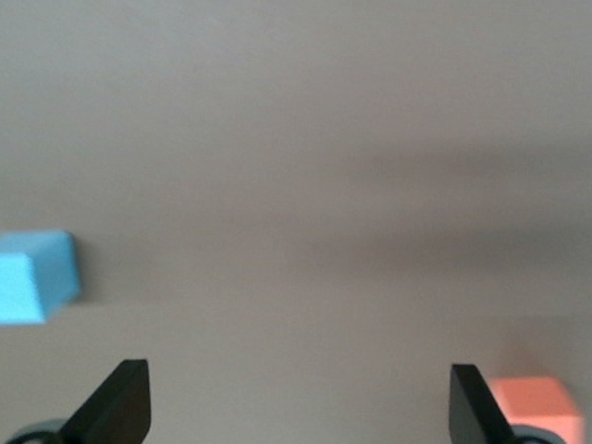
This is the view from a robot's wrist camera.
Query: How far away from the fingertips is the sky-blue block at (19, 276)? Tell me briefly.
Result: Around 346 millimeters, I'd say.
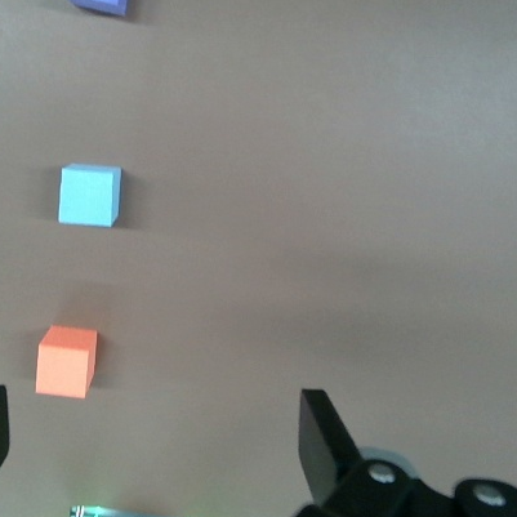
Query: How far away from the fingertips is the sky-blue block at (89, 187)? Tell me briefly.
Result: Around 407 millimeters, I'd say.
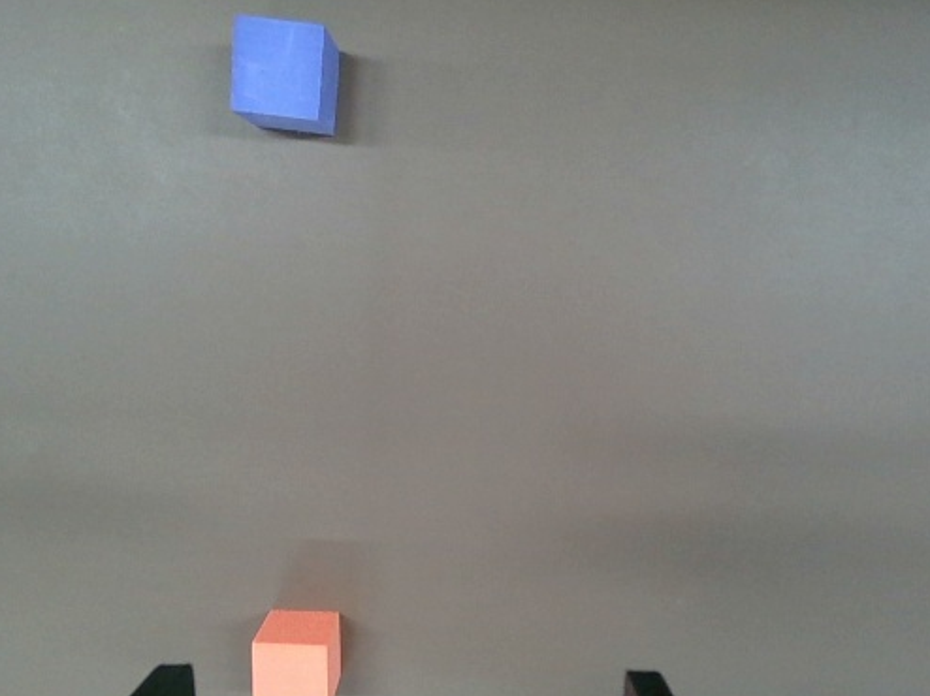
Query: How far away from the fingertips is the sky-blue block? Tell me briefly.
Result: Around 448 millimeters, I'd say.
